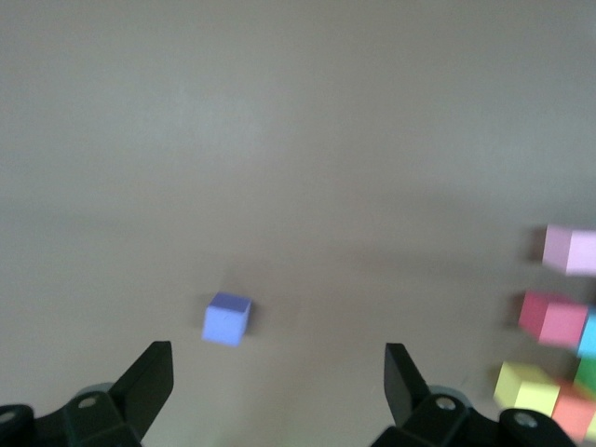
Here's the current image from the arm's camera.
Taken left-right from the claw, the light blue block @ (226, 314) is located 109 mm left.
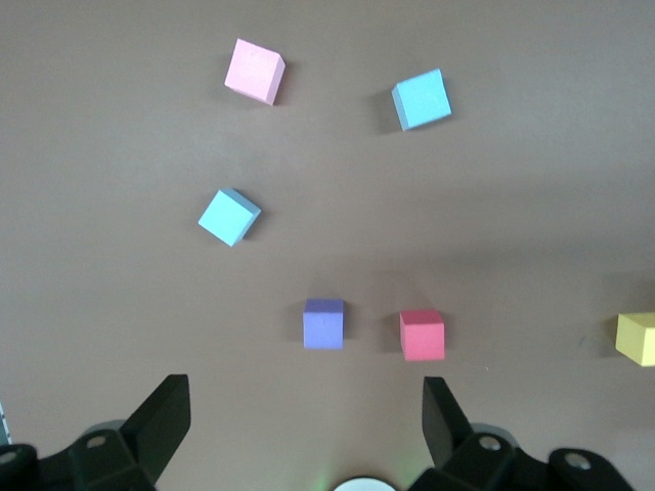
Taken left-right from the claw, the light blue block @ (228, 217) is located 139 mm left.
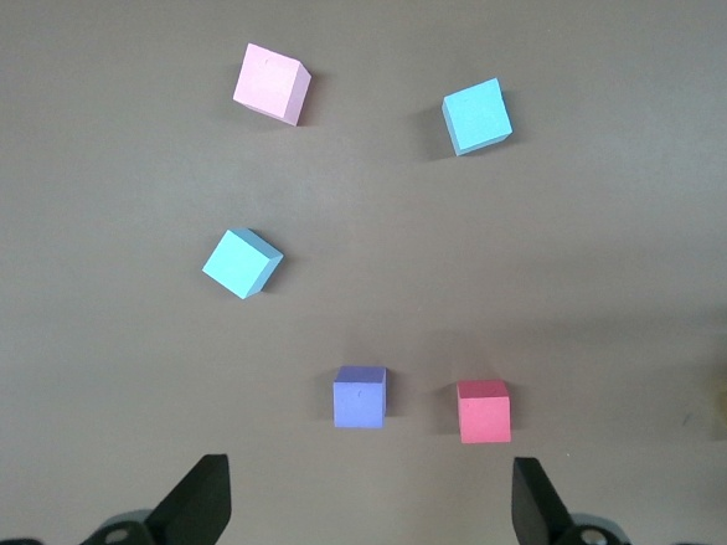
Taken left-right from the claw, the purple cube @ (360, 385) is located 40 mm left.
